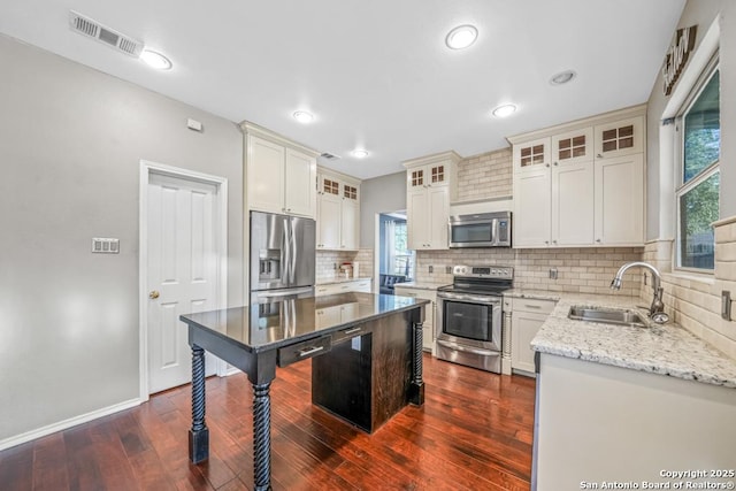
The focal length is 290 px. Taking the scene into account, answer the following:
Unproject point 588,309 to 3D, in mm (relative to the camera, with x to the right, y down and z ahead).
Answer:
(1703, 498, 2230)

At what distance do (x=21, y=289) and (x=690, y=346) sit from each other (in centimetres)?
382

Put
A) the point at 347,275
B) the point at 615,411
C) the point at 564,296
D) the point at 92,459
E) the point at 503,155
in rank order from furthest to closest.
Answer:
the point at 347,275, the point at 503,155, the point at 564,296, the point at 92,459, the point at 615,411

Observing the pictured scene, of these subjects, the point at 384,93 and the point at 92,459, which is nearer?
the point at 92,459

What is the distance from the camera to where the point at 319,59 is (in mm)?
2109

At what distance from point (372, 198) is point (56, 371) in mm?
4248

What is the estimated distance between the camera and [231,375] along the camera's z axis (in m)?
3.12

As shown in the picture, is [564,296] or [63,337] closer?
[63,337]

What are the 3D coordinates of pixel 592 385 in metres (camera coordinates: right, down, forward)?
(0.91, 0.57, 1.17)

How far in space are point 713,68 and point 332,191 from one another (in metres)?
4.08

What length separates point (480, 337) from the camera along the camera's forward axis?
10.7 ft

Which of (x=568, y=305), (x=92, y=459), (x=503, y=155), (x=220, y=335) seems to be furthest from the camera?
(x=503, y=155)

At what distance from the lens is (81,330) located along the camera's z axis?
219 cm

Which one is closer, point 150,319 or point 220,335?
point 220,335

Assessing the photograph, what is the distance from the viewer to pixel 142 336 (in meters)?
2.47

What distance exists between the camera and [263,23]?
5.88ft

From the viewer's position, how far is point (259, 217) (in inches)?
129

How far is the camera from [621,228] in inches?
108

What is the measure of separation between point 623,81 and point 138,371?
468cm

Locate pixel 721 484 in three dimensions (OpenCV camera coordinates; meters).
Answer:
(1.16, 0.78, 0.94)

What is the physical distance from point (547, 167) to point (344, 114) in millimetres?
2278

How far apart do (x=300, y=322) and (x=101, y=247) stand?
6.05 ft

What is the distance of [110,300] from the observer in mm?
2324
